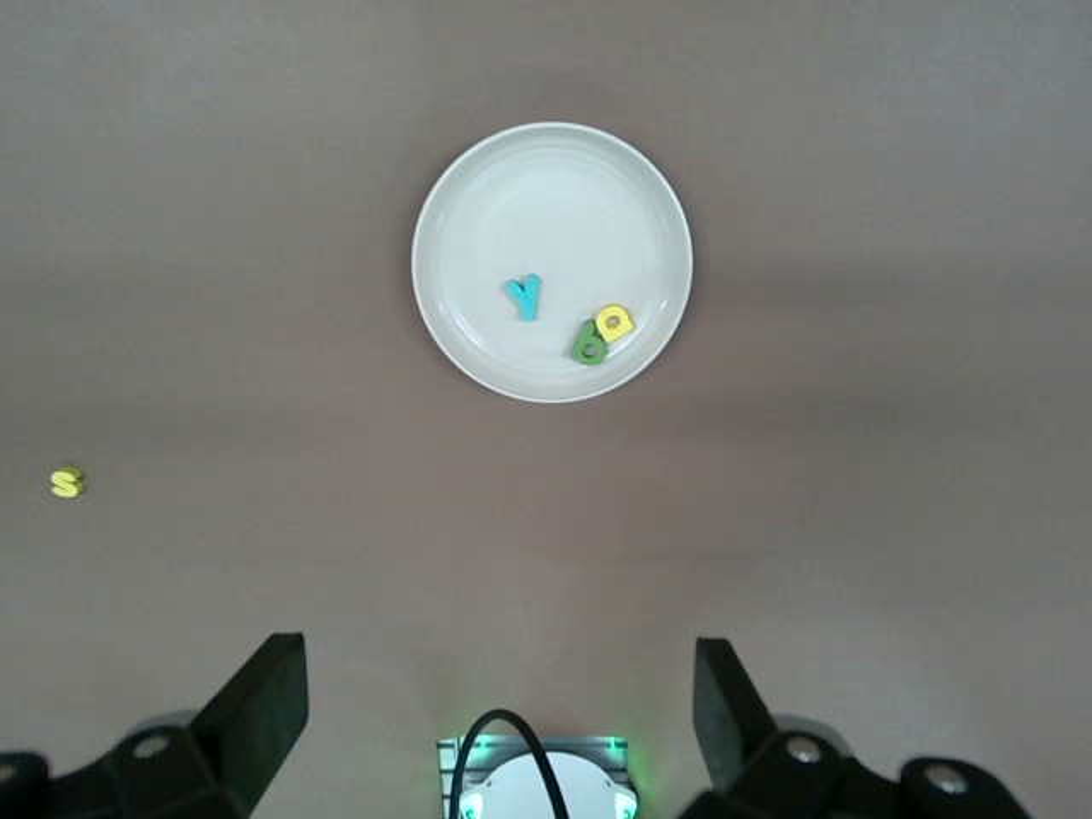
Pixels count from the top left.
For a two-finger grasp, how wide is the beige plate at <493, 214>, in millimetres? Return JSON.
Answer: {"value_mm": 197}
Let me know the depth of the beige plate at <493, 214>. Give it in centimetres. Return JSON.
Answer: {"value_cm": 47.0}
